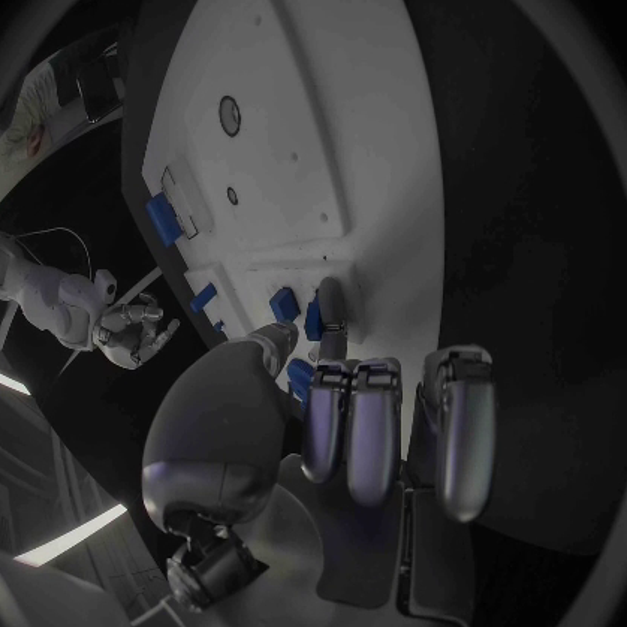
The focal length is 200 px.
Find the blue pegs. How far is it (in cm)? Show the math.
Pixel: (289, 304)
Opposite edges: (272, 311), (297, 300)
Span in the image = sqrt((297 - 272)^2 + (311 - 300)^2) = 27 px
True span ≈ 2.1 cm
Distance = focal length * true span / span in the image = 200 * 2.1 / 27 = 15.6 cm
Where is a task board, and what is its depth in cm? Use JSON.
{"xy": [310, 147], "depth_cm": 8.2}
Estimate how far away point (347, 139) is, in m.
0.077
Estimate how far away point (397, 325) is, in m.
0.123
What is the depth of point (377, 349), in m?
0.148
